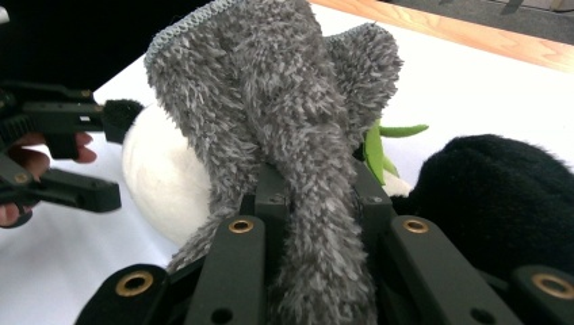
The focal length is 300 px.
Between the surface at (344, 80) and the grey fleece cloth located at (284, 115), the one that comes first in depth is the grey fleece cloth located at (284, 115).
